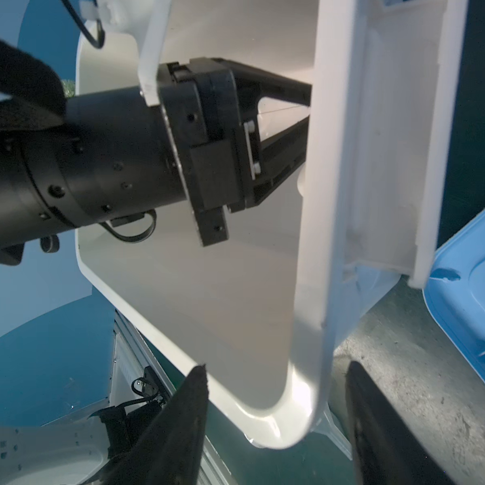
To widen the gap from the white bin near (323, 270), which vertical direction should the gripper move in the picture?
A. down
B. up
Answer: A
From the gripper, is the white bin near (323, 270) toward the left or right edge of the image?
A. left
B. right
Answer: B
